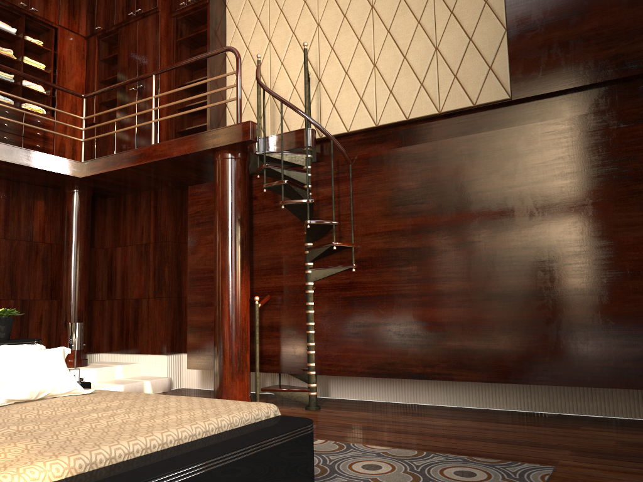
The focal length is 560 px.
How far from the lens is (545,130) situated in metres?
3.83

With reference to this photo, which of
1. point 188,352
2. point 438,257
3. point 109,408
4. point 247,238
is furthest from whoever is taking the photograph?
point 188,352

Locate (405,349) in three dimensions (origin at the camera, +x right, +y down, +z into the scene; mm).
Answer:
(637, 817, 4202)

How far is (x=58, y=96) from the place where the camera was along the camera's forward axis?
21.0 ft

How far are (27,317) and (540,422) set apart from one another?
4.94m

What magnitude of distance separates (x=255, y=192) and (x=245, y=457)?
3.36 meters

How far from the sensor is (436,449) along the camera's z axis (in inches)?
125

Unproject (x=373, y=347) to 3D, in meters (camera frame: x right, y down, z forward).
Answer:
(0.41, 0.83, 4.34)

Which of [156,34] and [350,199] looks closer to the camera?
[350,199]

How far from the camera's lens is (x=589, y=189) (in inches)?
144

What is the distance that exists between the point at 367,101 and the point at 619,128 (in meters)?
2.28

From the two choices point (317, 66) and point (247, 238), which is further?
point (317, 66)

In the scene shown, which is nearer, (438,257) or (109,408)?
(109,408)

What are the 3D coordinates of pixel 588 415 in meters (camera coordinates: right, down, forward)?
(1.94, 1.27, 4.05)

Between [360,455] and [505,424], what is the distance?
4.27 ft

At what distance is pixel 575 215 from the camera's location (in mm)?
3679

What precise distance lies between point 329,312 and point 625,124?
8.25 feet

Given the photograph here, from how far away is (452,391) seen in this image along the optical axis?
4.57 metres

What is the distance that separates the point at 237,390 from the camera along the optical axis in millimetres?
4589

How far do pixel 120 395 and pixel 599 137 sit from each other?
3.32 meters

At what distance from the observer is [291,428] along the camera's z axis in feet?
7.40

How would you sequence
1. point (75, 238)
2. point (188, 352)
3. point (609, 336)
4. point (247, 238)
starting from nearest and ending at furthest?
1. point (609, 336)
2. point (247, 238)
3. point (188, 352)
4. point (75, 238)

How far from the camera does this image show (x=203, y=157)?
16.6ft
